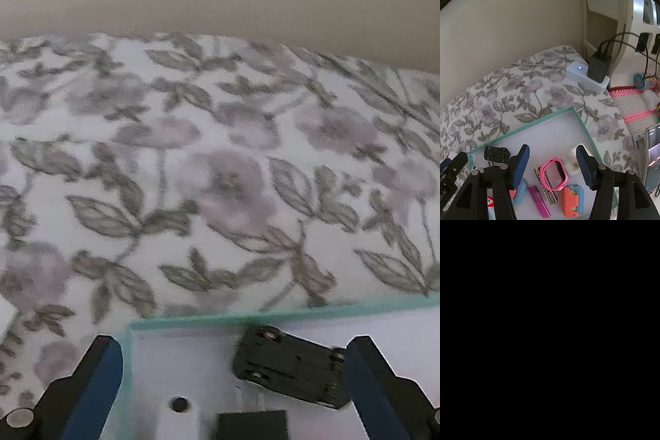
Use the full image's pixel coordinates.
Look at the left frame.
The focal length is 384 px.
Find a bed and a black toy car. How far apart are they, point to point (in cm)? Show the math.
Bed: at (170, 164), depth ~ 27.4 cm
Black toy car: at (288, 363), depth ~ 20.1 cm
Difference in the image plane ~ 14.5 cm
Depth difference = 27.4 - 20.1 = 7.3 cm
Total distance = sqrt(difference in the image plane**2 + depth difference**2) = sqrt(14.5**2 + 7.3**2) = 16.2 cm
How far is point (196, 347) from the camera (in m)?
0.22
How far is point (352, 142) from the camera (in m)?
0.32
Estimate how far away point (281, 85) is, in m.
0.34
